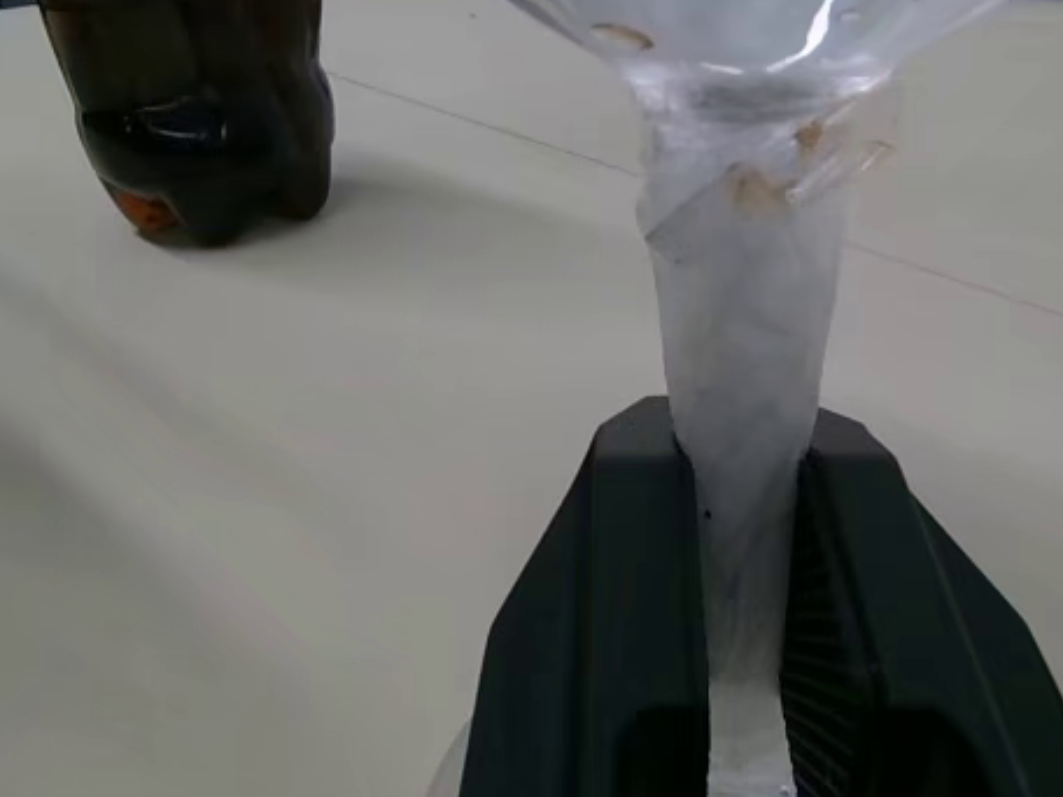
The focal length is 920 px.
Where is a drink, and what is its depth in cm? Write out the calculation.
Pixel: (178, 1)
Endpoints: (68, 85), (316, 58)
Size in pixels = √((316 − 68)² + (85 − 58)²) = 249 px
Real size ≈ 6.1 cm
Depth = focal length × real size / size in pixels = 920 × 6.1 / 249 = 22.5 cm
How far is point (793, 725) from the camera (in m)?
0.077
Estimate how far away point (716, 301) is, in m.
0.068
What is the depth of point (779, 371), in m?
0.071
